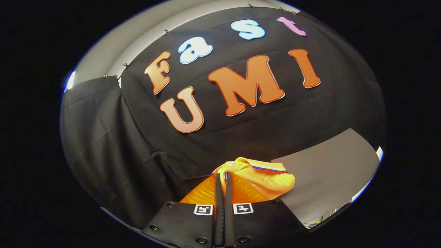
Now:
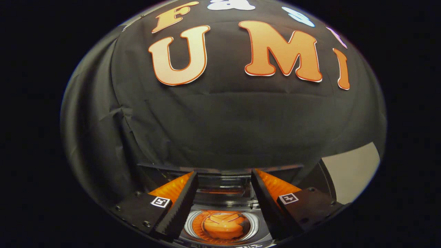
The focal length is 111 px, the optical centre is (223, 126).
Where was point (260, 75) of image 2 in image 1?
[237, 114]
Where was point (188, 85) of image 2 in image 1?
[198, 131]
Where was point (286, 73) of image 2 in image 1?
[253, 105]
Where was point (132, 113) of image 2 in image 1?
[166, 154]
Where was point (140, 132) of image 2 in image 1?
[175, 165]
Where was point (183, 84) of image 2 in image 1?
[195, 131]
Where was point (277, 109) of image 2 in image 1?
[259, 129]
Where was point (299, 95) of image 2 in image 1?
[271, 114]
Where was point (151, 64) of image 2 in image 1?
[168, 120]
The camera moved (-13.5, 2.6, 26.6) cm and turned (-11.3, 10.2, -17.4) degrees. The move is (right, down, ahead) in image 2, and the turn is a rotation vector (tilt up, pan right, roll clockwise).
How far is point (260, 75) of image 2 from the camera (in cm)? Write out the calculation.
Match in image 1: (237, 114)
Lens distortion: too large to triangulate
Estimated depth ≈ 38.0 cm
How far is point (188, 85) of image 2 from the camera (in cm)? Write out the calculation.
Match in image 1: (198, 131)
Lens distortion: too large to triangulate
Estimated depth ≈ 44.7 cm
